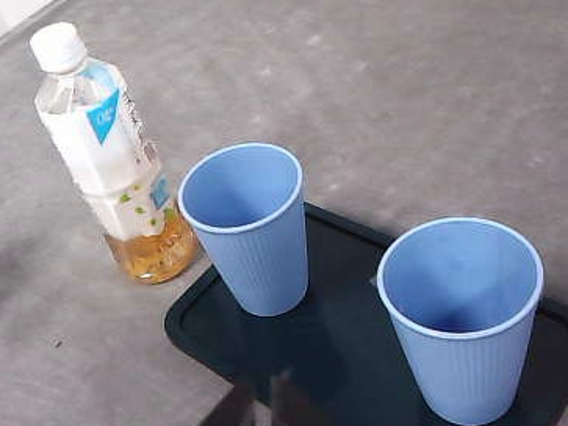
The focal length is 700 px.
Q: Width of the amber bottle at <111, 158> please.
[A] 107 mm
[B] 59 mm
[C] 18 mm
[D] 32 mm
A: B
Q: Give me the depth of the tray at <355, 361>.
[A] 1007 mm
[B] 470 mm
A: B
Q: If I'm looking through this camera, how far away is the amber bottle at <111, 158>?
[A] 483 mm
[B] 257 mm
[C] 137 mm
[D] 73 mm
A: A
